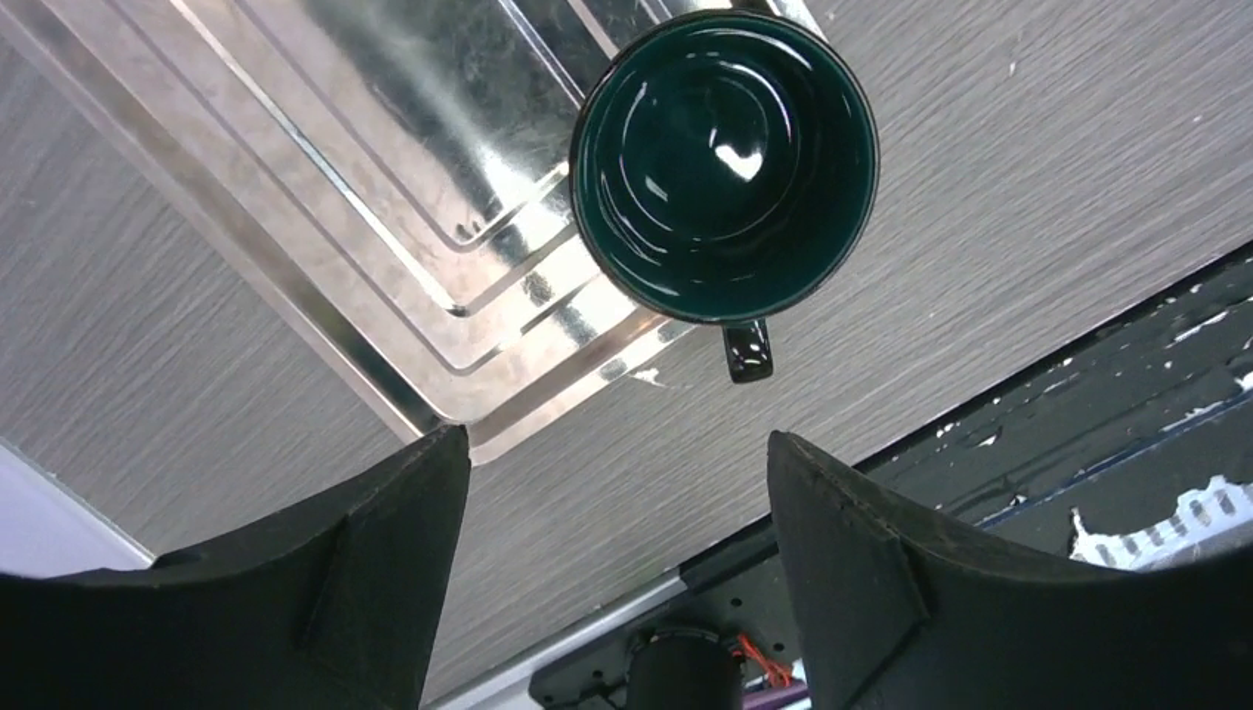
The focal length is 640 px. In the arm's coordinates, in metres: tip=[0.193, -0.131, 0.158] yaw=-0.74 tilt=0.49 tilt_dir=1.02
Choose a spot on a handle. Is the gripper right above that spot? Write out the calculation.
Handle: pixel (745, 339)
Where the gripper would land: (653, 273)
Offset right in the picture ≈ 0.035 m
Offset up in the picture ≈ -0.003 m
Picture right, in the arm's axes = (cos(yaw), sin(yaw)) = (cos(-0.74), sin(-0.74)) = (0.738, -0.674)
Picture up, in the arm's axes = (-sin(yaw), cos(yaw)) = (0.674, 0.738)
Move = offset right × picture right + offset up × picture up = 0.035 × (0.738, -0.674) + (-0.003) × (0.674, 0.738) = (0.024, -0.026) m
Target = tip + move = (0.193, -0.131) + (0.024, -0.026) = (0.217, -0.157) m
Length of the move = √(0.024² + (-0.026)²) = 0.035 m
Lined up (within 0.02 m)? 0.035 ≥ 0.02, so no
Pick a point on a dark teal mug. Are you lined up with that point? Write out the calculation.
Dark teal mug: pixel (724, 147)
Where the gripper would land: (653, 273)
Offset right in the picture ≈ 0.027 m
Offset up in the picture ≈ 0.055 m
Picture right, in the arm's axes = (cos(yaw), sin(yaw)) = (cos(-0.74), sin(-0.74)) = (0.738, -0.674)
Picture up, in the arm's axes = (-sin(yaw), cos(yaw)) = (0.674, 0.738)
Move = offset right × picture right + offset up × picture up = 0.027 × (0.738, -0.674) + 0.055 × (0.674, 0.738) = (0.057, 0.022) m
Target = tip + move = (0.193, -0.131) + (0.057, 0.022) = (0.250, -0.109) m
Length of the move = √(0.057² + 0.022²) = 0.061 m
Lined up (within 0.02 m)? 0.061 ≥ 0.02, so no
